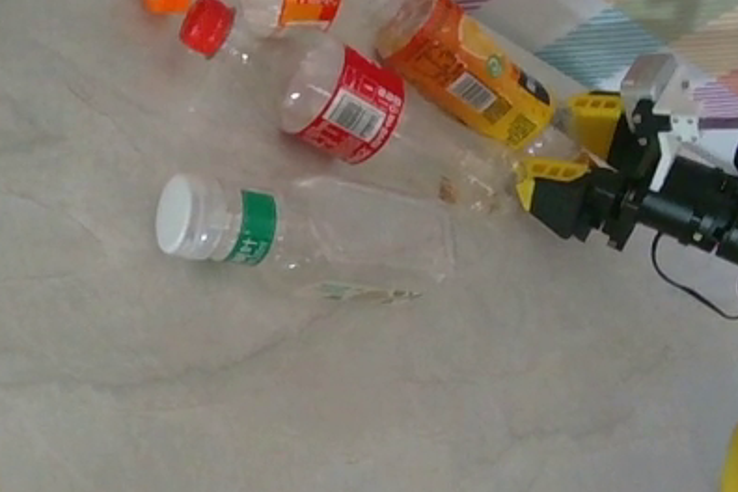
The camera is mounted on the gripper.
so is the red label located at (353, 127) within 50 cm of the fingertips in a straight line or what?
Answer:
yes
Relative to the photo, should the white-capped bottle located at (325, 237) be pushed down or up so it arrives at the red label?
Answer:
up
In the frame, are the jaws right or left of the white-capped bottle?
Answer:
right
